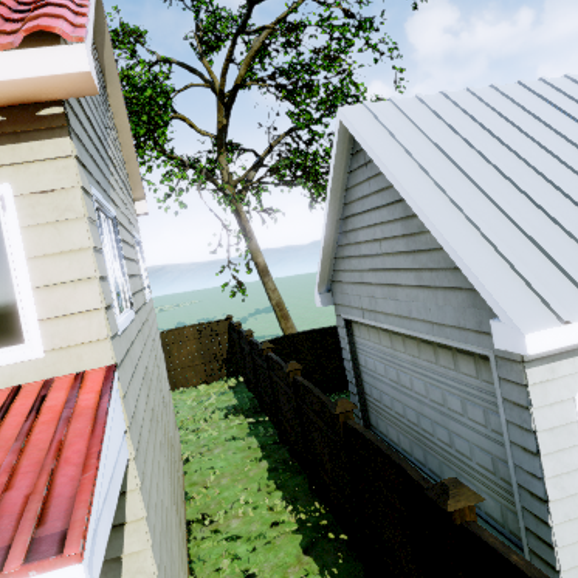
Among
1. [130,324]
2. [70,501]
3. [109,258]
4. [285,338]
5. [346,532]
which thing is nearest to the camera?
[70,501]

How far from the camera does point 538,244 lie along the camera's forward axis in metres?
5.60

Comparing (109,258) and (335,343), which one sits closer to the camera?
(109,258)

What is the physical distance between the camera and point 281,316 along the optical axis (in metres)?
21.2

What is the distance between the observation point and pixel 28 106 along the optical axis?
3.78 m

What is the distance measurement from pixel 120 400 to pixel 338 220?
21.5ft

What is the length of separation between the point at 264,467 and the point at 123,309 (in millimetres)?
6551

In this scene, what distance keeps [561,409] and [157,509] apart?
4.31 metres

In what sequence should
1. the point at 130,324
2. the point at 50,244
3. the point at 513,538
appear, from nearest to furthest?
the point at 50,244 < the point at 130,324 < the point at 513,538

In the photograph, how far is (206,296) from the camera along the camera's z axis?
78.9m

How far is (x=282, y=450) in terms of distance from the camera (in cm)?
1174

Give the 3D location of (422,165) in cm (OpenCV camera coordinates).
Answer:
(177, -167, 666)

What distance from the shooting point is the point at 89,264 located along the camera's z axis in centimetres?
392

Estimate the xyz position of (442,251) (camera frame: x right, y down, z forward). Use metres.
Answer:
(1.93, -0.49, 6.40)

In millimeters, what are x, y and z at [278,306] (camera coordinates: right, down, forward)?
(-518, 679, 21151)

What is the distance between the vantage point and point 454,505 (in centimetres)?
398

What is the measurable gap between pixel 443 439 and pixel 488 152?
167 inches

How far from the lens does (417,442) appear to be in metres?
8.64

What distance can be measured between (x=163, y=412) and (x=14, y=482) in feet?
19.1

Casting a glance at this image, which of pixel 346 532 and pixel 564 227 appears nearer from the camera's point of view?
pixel 564 227

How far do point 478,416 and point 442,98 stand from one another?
16.5ft

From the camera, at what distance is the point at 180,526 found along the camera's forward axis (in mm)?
7357
